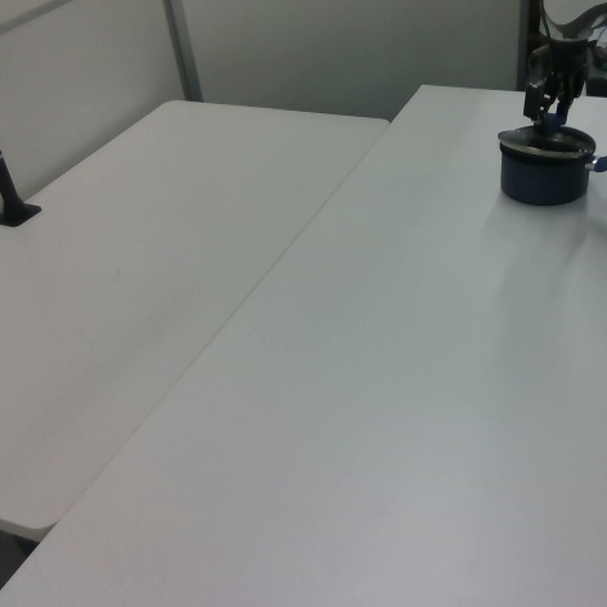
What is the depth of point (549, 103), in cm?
134.2
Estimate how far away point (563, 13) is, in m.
1.111
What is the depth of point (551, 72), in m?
1.306
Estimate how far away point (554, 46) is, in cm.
127.7
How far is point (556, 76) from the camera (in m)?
1.318
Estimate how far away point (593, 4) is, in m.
1.078
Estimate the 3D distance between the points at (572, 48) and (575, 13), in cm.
17.5
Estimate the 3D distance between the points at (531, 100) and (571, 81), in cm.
8.2
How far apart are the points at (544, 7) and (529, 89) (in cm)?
19.3
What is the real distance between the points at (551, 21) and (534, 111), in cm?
22.2
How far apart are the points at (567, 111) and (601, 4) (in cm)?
33.9
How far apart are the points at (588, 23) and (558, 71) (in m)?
0.194
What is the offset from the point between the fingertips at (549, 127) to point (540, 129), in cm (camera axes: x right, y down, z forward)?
-2.3, 0.9, -3.3
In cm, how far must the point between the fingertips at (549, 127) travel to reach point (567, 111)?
4.2
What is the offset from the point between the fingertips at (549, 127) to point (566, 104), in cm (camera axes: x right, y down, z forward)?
2.7, -3.8, -1.3
